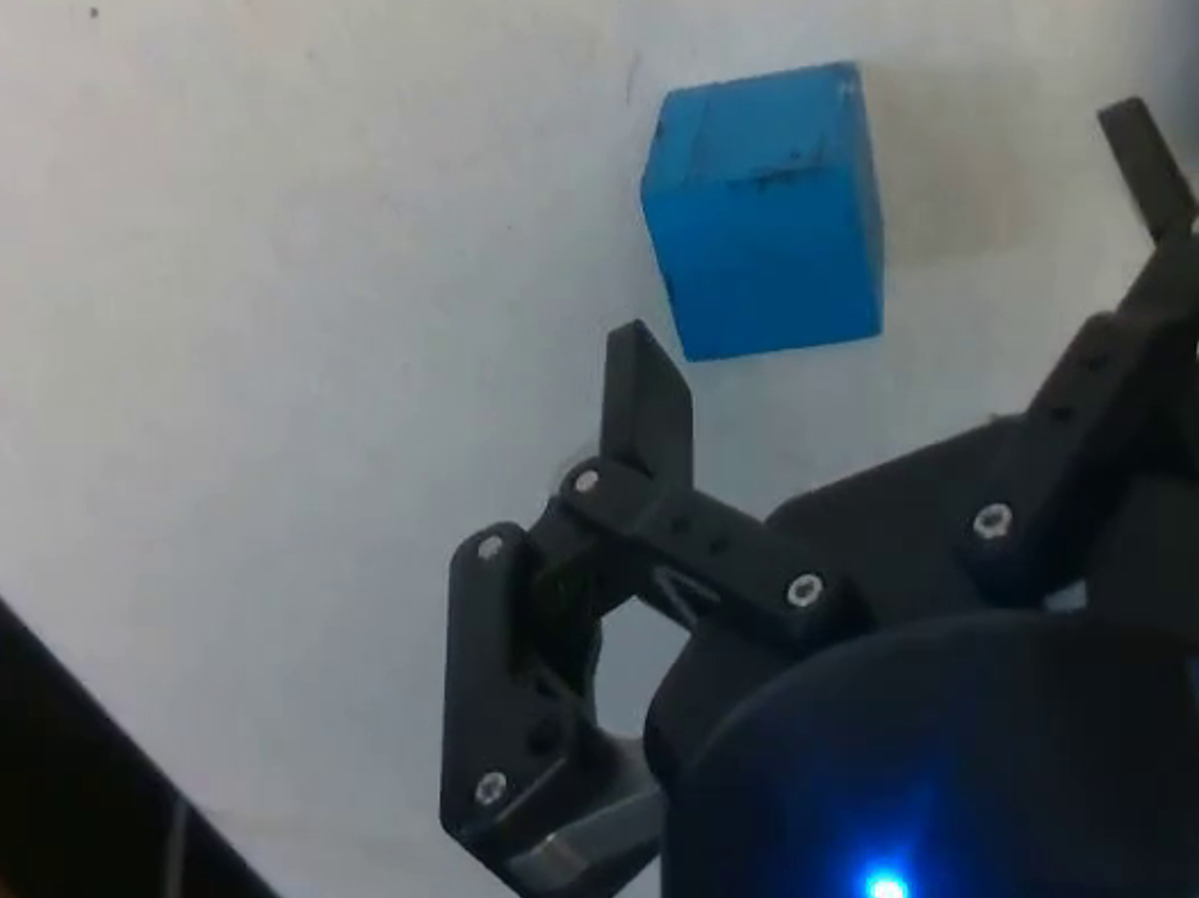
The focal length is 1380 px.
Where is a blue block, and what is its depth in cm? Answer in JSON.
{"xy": [767, 203], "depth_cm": 31.0}
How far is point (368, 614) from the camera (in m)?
0.49
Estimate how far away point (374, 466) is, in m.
0.44
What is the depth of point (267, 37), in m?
0.35
